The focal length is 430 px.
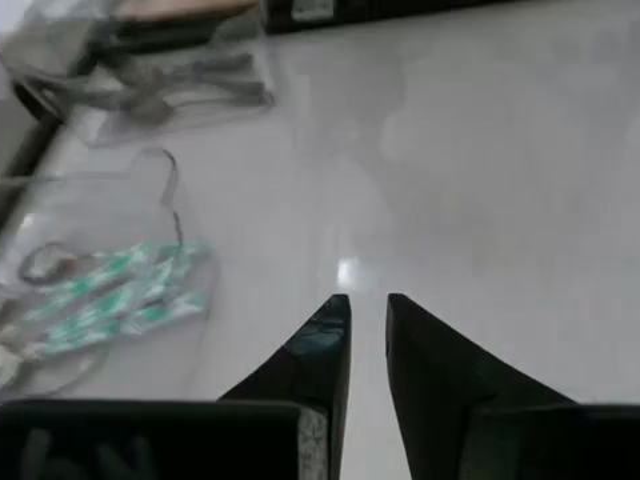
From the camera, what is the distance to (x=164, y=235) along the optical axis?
0.399 meters

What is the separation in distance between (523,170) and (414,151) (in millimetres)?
97

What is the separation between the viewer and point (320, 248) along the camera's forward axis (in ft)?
1.177

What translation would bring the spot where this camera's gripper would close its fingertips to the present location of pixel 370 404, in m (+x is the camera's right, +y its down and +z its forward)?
(0.021, 0.087, 0.170)

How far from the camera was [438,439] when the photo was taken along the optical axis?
0.234 ft

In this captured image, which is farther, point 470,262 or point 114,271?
point 114,271

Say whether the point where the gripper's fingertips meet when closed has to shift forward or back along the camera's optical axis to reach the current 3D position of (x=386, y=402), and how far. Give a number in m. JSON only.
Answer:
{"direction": "forward", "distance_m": 0.170}

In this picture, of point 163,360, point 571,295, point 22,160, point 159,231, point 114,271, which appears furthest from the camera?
point 22,160

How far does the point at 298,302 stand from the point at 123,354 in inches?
5.57

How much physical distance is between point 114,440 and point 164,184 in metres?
0.434

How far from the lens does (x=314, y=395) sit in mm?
60

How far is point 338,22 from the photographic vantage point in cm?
55.4

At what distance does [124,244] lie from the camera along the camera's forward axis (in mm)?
400

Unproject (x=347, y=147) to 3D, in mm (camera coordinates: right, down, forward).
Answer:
(27, -90, 423)

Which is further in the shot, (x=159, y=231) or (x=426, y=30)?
(x=426, y=30)

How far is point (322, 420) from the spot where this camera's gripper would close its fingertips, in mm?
59

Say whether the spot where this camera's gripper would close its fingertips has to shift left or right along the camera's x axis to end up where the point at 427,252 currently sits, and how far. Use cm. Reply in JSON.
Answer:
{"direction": "right", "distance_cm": 7.2}

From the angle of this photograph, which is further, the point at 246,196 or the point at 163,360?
the point at 246,196

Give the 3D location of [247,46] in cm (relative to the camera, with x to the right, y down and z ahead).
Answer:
(-9.1, -24.4, 54.4)

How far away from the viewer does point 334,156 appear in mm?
419

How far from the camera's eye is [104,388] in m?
0.321

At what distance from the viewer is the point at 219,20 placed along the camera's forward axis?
0.581 metres

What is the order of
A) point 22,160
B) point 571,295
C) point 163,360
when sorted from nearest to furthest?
point 571,295, point 163,360, point 22,160

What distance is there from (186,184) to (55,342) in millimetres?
182

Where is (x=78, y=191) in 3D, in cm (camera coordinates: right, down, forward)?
(-25.5, -5.1, 45.6)

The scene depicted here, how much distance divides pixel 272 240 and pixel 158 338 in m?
0.120

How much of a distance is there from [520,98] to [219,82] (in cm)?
33.3
